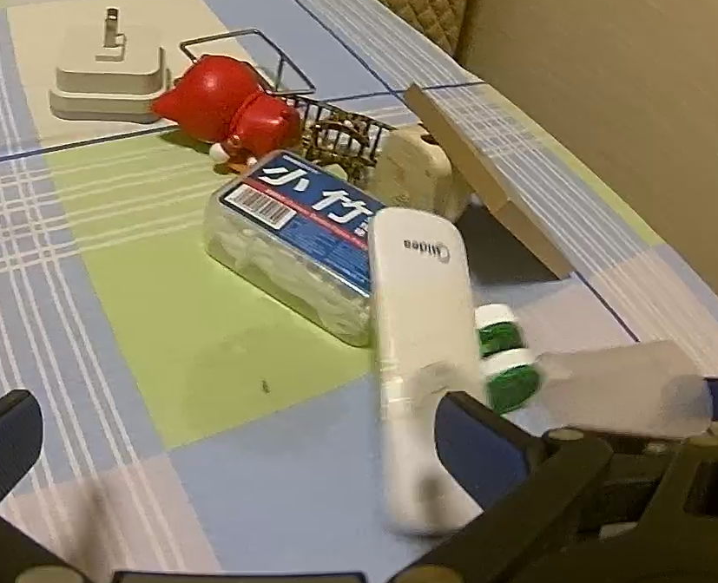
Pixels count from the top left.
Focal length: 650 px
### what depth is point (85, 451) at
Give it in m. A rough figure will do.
0.20 m

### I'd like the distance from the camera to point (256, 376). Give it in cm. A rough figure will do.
24 cm

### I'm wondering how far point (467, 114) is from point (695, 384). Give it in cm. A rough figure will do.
24 cm

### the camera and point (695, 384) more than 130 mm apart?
Yes

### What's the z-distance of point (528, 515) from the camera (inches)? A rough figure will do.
3 in

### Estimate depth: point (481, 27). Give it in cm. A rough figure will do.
101 cm

